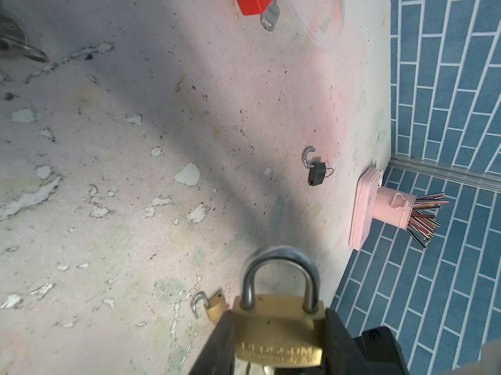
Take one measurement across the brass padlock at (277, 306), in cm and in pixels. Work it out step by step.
Physical size ≈ 3.5 cm
Edge pixels: (233, 306), (324, 306)
Size in the image = 324 − 233 = 91 px
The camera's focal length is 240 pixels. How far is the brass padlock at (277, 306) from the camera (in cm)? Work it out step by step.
Depth = focal length × physical size / size in the image = 240 × 3.5 / 91 = 9.2 cm
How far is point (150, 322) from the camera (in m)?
0.20
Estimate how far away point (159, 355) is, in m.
0.21
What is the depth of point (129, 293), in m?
0.17
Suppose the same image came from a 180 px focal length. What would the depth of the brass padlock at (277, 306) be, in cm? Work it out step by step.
Depth = focal length × physical size / size in the image = 180 × 3.5 / 91 = 6.9 cm
